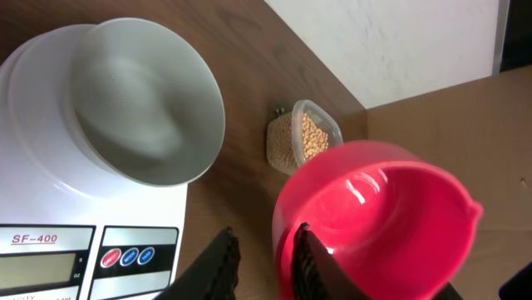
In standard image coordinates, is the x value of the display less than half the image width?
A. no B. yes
B. yes
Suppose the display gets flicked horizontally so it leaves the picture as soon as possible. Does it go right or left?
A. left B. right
A. left
